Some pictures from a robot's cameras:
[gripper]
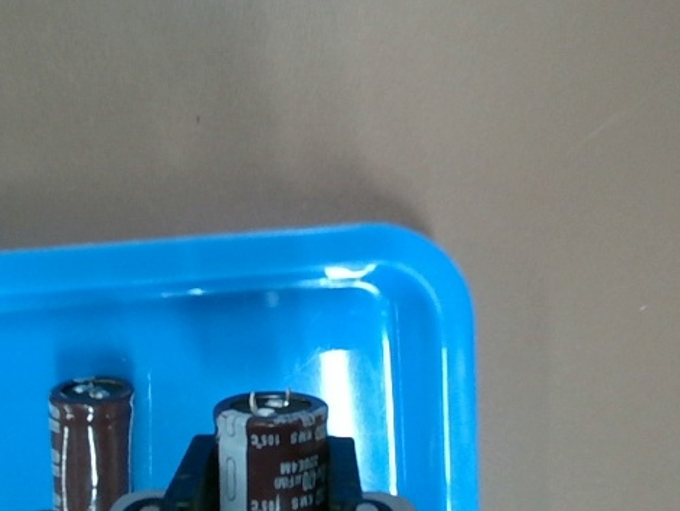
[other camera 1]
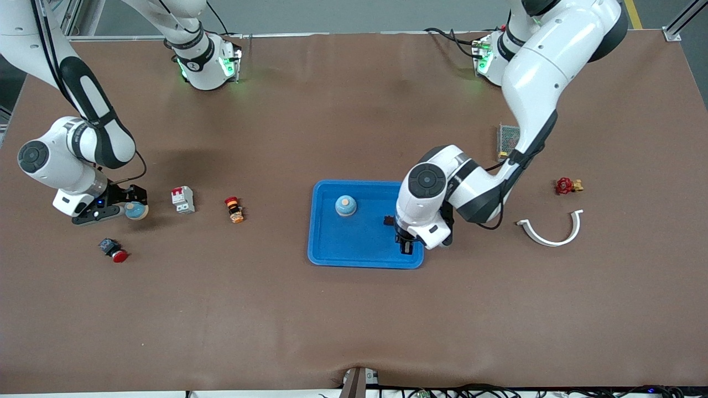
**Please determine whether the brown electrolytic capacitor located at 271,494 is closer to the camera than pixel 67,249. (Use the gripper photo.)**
yes

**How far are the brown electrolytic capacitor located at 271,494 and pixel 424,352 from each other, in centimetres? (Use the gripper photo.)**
9.3 cm

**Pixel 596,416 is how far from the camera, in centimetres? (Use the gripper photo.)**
24.3 cm

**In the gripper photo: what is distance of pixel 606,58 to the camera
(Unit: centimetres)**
22.5 cm

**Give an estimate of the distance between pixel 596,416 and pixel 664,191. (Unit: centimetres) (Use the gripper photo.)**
9.7 cm

